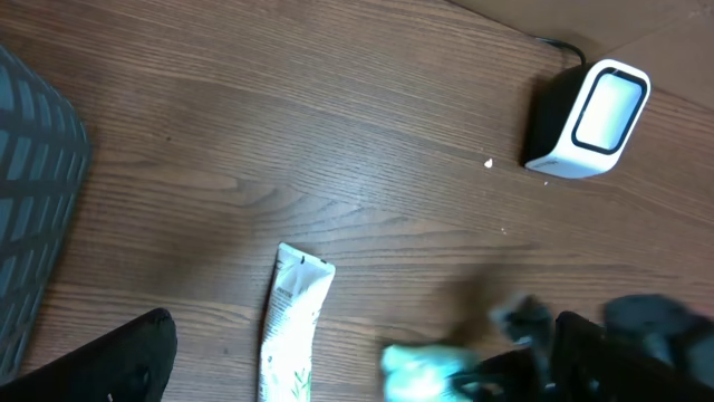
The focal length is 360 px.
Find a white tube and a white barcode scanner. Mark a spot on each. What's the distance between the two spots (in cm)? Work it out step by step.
White tube: pixel (304, 273), depth: about 33.6 cm
White barcode scanner: pixel (594, 99), depth: about 38.0 cm
Offset in the image plane: about 34.7 cm
Depth offset = 38.0 - 33.6 = 4.4 cm
Total distance = sqrt(offset in the image plane^2 + depth offset^2) = sqrt(34.7^2 + 4.4^2) = 35.0 cm
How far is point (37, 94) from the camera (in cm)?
21.7
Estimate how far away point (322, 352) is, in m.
0.39
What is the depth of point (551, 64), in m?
0.46
